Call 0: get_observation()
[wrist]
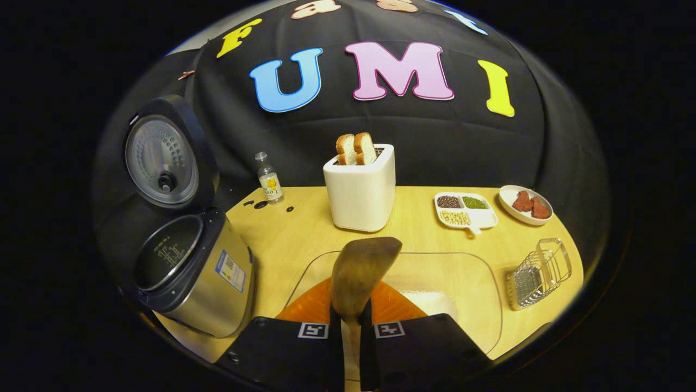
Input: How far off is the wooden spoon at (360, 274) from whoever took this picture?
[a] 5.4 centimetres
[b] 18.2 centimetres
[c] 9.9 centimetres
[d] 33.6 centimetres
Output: c
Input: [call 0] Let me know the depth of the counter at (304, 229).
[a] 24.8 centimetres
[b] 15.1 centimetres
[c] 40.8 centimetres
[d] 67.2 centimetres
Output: c
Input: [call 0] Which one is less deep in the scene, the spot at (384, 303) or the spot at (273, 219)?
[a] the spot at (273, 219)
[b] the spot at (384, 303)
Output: b
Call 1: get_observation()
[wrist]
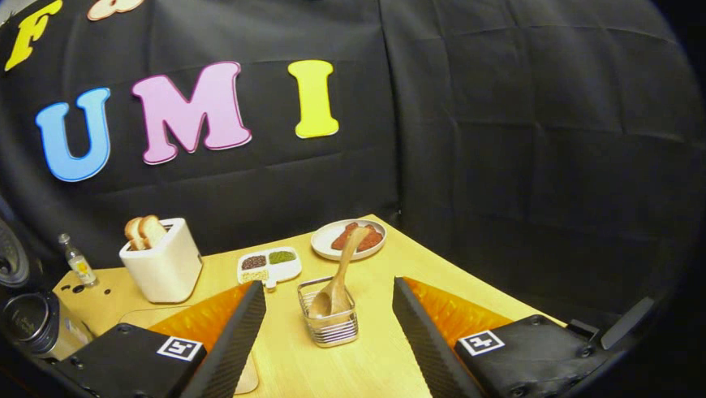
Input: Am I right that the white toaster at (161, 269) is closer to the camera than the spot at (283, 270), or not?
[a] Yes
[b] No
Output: a
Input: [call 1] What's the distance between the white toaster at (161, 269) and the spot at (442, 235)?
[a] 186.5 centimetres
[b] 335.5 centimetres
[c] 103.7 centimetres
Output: c
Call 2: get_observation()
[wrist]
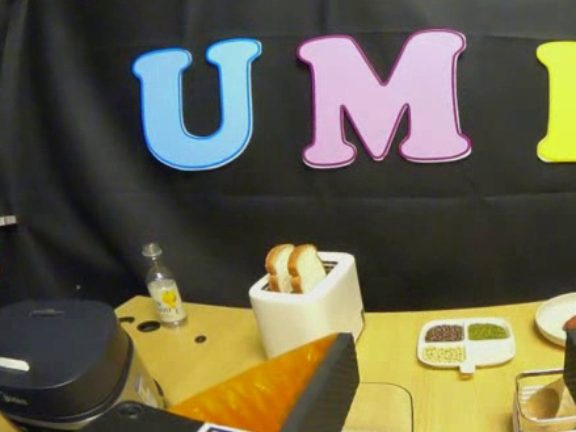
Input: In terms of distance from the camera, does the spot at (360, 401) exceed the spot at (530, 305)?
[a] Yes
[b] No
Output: b
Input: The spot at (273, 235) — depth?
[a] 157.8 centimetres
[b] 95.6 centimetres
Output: b
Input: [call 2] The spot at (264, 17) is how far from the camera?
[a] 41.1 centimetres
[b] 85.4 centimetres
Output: b
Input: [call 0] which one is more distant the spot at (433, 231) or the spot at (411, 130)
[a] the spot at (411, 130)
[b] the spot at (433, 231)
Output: a
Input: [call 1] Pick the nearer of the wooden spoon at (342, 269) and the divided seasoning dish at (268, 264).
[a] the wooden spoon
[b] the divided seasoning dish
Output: a
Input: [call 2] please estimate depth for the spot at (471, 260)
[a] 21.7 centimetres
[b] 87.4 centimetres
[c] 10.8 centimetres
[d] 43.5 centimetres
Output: b
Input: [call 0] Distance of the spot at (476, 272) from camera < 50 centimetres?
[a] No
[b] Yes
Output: b
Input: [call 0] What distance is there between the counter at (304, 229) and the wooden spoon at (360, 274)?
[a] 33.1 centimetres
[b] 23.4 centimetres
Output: a
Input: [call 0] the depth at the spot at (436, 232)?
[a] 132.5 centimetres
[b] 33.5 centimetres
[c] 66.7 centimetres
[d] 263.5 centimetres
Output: b
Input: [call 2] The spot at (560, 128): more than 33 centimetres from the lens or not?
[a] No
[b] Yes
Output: b
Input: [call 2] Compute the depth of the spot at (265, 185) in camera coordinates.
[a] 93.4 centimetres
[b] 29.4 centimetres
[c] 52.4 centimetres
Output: a
